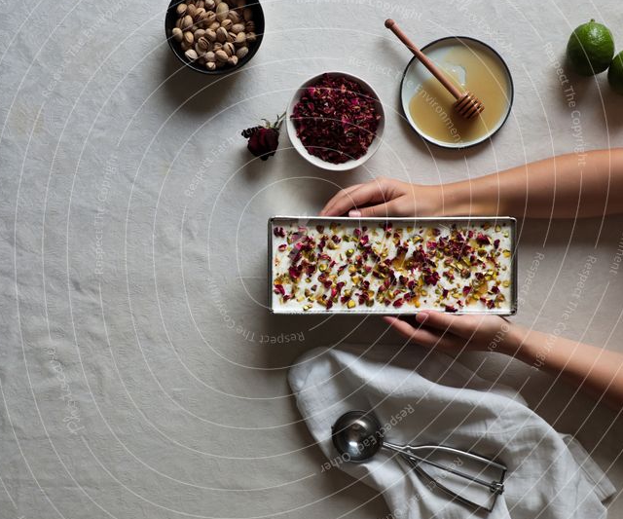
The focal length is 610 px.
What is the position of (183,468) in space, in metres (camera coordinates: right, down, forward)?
(-0.18, 0.30, 0.86)

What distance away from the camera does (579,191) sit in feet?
2.79

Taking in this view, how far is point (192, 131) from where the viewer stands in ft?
2.81

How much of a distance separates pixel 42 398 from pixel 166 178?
360 mm

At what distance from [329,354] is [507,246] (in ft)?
0.91

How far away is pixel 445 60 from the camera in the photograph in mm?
860

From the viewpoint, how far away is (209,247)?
86 cm

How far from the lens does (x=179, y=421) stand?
0.86 meters

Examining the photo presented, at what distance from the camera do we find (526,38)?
88 cm

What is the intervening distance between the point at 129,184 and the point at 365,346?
1.33ft

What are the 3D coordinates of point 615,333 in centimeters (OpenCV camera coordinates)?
(44, 11, 90)

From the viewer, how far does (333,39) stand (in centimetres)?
87

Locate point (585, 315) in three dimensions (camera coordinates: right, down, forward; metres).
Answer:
(0.40, 0.08, 0.89)

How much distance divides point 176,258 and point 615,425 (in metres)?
0.67

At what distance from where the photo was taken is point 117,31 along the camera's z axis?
2.81 ft

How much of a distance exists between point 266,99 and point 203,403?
440 mm

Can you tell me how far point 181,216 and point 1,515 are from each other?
493mm

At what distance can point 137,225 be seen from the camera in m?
0.86
